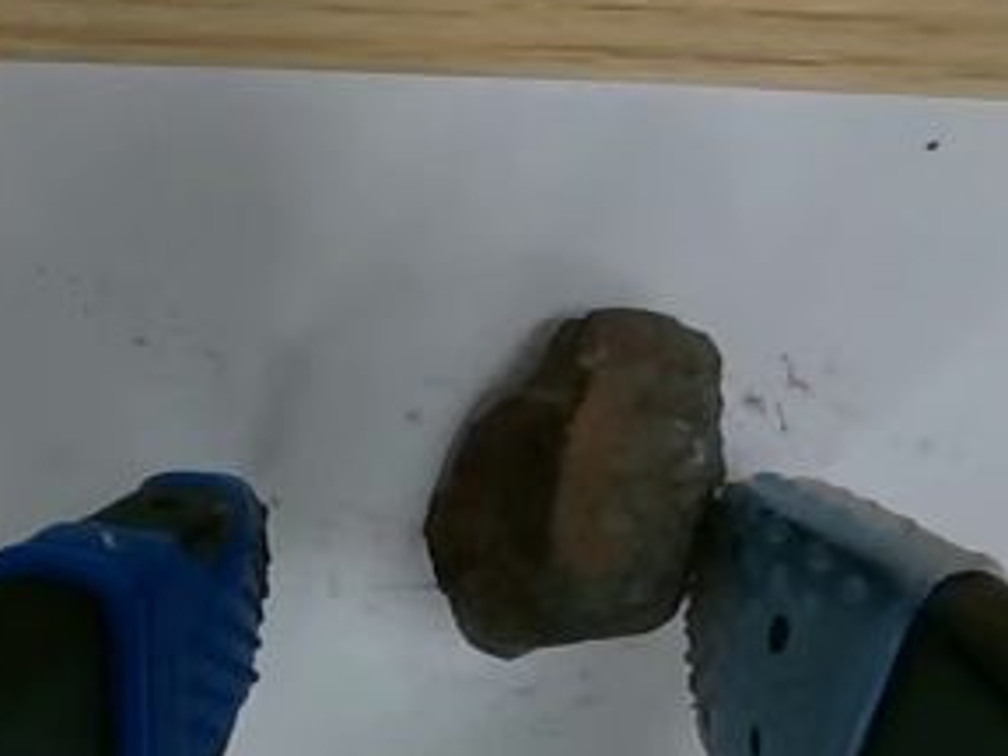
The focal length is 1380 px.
1. Edge to edge, how wide is the brown mineral (inches)? Return JSON.
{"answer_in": 0.9}
2. How far do you reckon the brown mineral @ (x=582, y=484) is from the white paper @ (x=71, y=243) (inches)? Return JSON.
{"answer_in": 1.8}
3. Give me a length estimate for the brown mineral. In inches, please. Return JSON.
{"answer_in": 1.3}
4. How far back from the lens is the brown mineral (inches)? Return JSON.
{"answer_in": 4.3}
